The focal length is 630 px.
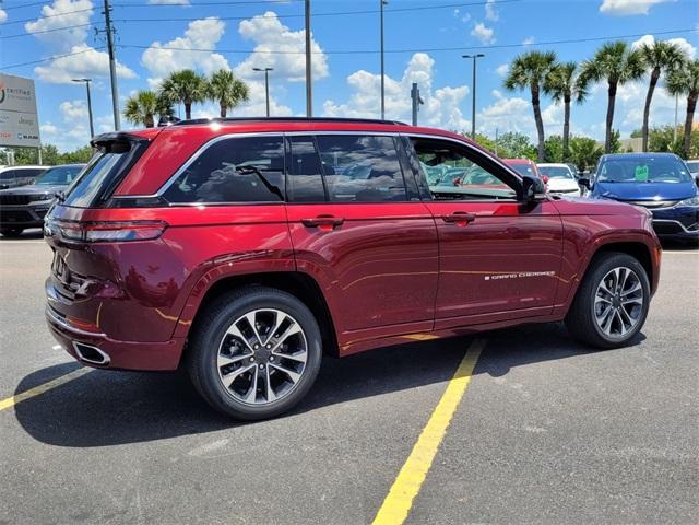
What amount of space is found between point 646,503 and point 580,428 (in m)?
0.81

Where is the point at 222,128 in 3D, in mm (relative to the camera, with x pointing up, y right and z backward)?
(803, -764, -3785)

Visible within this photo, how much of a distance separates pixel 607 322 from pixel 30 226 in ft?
43.8

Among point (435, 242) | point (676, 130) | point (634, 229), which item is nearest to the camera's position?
point (435, 242)

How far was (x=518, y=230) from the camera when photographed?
4648mm

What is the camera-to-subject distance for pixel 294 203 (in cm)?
387

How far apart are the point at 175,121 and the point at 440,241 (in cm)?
191

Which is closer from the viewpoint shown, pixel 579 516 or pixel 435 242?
pixel 579 516

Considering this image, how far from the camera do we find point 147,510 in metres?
2.90

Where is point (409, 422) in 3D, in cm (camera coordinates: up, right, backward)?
(-97, 36, -382)

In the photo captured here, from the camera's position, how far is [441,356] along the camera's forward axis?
5129 millimetres

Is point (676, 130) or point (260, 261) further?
point (676, 130)

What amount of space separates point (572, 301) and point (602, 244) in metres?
0.51

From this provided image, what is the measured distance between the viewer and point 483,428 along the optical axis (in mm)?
3723

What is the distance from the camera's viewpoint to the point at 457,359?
5.03 meters

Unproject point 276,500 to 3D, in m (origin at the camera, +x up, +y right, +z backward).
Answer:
(-1.12, -0.34, -2.96)

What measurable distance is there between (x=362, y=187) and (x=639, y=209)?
2.66 m

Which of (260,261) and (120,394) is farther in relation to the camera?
(120,394)

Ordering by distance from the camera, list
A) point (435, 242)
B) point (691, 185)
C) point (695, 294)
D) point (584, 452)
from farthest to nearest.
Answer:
point (691, 185) > point (695, 294) > point (435, 242) > point (584, 452)

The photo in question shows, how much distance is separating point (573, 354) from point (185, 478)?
330 centimetres

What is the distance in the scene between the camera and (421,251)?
4230mm

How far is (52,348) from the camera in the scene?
5.47 metres

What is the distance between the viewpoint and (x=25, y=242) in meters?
13.9
